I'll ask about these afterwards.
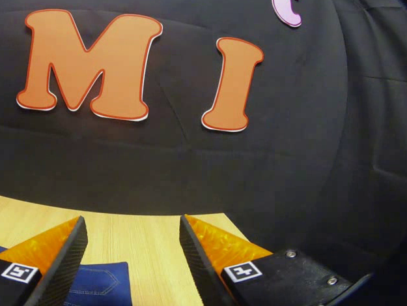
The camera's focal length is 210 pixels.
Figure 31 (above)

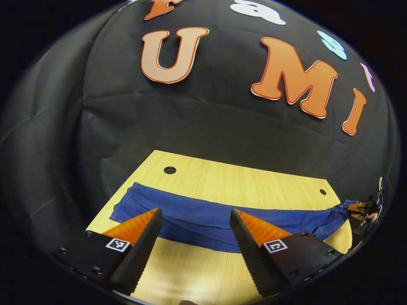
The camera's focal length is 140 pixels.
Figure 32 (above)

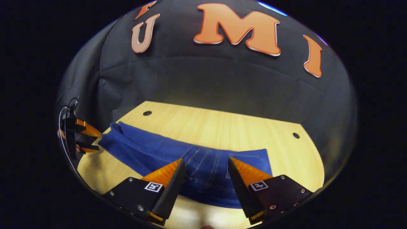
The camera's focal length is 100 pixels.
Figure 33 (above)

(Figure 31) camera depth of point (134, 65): 40.8 centimetres
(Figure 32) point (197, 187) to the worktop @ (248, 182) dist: 24.5 centimetres
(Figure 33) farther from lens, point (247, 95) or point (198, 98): point (198, 98)
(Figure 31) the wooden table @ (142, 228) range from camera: 58.7 centimetres
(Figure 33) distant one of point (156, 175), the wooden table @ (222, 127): the wooden table @ (222, 127)
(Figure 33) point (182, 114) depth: 49.0 centimetres
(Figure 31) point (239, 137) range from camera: 61.7 centimetres
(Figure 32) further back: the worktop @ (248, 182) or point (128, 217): the worktop @ (248, 182)
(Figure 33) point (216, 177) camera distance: 20.7 centimetres
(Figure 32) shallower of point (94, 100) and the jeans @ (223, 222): the jeans @ (223, 222)
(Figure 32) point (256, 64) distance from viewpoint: 34.9 centimetres
